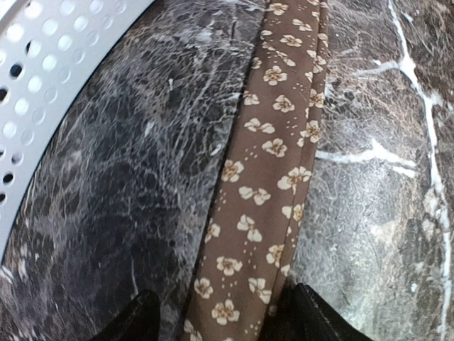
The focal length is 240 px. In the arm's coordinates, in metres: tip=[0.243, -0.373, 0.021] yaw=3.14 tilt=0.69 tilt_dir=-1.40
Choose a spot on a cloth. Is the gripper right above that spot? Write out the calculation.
Cloth: pixel (248, 248)
Where the gripper would land: (226, 300)
Offset right in the picture ≈ 0.009 m
Offset up in the picture ≈ 0.023 m
Picture right, in the arm's axes = (cos(yaw), sin(yaw)) = (cos(3.14), sin(3.14)) = (-1.000, 0.002)
Picture up, in the arm's axes = (-sin(yaw), cos(yaw)) = (-0.002, -1.000)
Move = offset right · picture right + offset up · picture up = 0.009 · (-1.000, 0.002) + 0.023 · (-0.002, -1.000) = (-0.009, -0.023) m
New position = tip + move = (0.243, -0.373) + (-0.009, -0.023) = (0.234, -0.396) m
Length of the move = √((-0.009)² + (-0.023)²) = 0.025 m
Lined up (within 0.02 m)? 0.025 ≥ 0.02, so no
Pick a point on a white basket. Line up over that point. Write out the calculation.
White basket: pixel (55, 40)
Where the gripper would land: (226, 300)
Offset right in the picture ≈ -0.088 m
Offset up in the picture ≈ 0.127 m
Picture right, in the arm's axes = (cos(yaw), sin(yaw)) = (cos(3.14), sin(3.14)) = (-1.000, 0.002)
Picture up, in the arm's axes = (-sin(yaw), cos(yaw)) = (-0.002, -1.000)
Move = offset right · picture right + offset up · picture up = -0.088 · (-1.000, 0.002) + 0.127 · (-0.002, -1.000) = (0.088, -0.127) m
New position = tip + move = (0.243, -0.373) + (0.088, -0.127) = (0.331, -0.500) m
Length of the move = √(0.088² + (-0.127)²) = 0.155 m
Lined up to begin with (within 0.02 m)? 0.155 ≥ 0.02, so no
